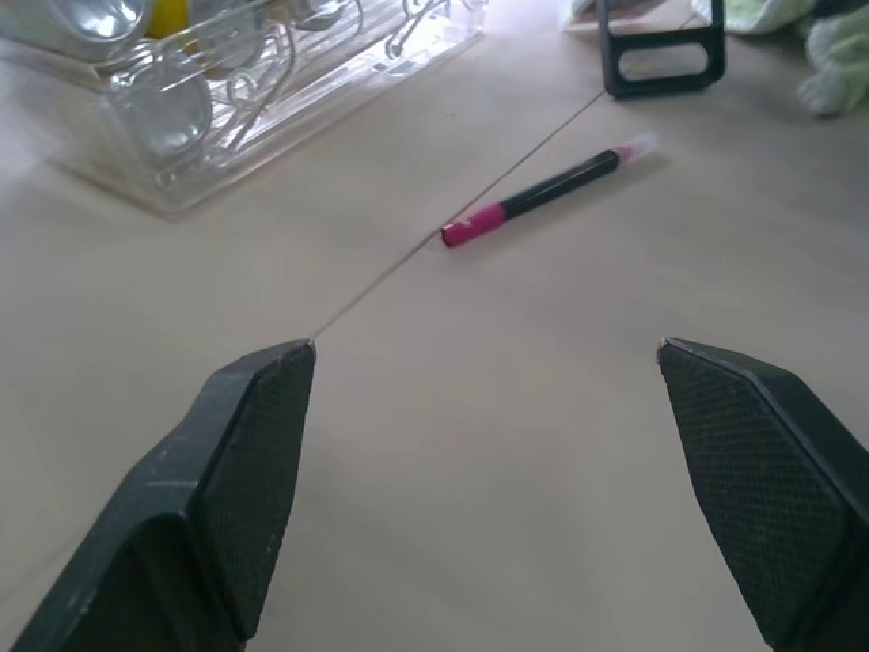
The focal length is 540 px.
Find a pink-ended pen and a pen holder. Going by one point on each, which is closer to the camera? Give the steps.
Pink-ended pen: pixel (614, 159), depth ≈ 28.4 cm
Pen holder: pixel (708, 37), depth ≈ 33.3 cm
Depths: 28.4 < 33.3
Closer to the camera: pink-ended pen
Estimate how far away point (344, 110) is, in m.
0.350
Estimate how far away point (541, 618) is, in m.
0.139
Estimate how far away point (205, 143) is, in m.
0.273
